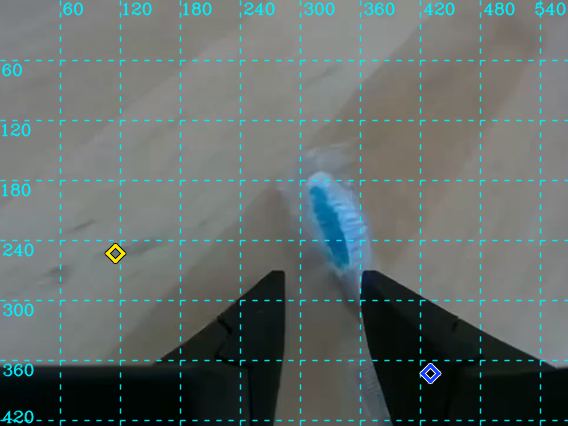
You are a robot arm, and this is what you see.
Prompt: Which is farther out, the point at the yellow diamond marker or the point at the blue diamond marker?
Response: the point at the yellow diamond marker

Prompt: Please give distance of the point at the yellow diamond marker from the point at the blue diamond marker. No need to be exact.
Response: around 82 millimetres

